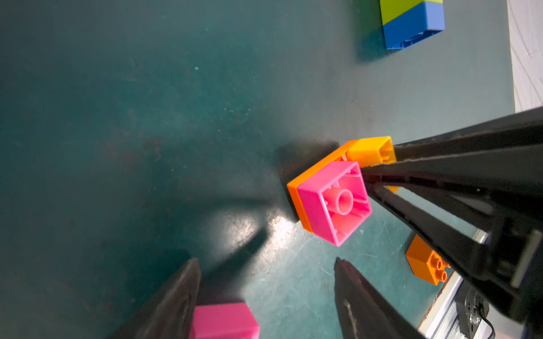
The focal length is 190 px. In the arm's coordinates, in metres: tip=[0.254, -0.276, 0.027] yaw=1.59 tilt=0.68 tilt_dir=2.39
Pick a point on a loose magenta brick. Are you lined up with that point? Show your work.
Loose magenta brick: pixel (225, 321)
Going straight down, the gripper lands at: (256, 259)
Offset right in the picture ≈ -0.021 m
Offset up in the picture ≈ -0.019 m
Picture right, in the arm's axes = (cos(yaw), sin(yaw)) = (cos(1.59), sin(1.59)) = (-0.019, 1.000)
Picture up, in the arm's axes = (-sin(yaw), cos(yaw)) = (-1.000, -0.019)
Move = offset right × picture right + offset up × picture up = -0.021 × (-0.019, 1.000) + (-0.019) × (-1.000, -0.019) = (0.019, -0.021) m
Target = tip + move = (0.254, -0.276) + (0.019, -0.021) = (0.273, -0.297) m
Length of the move = √(0.019² + (-0.021)²) = 0.028 m
Lined up (within 0.02 m)? 0.028 ≥ 0.02, so no
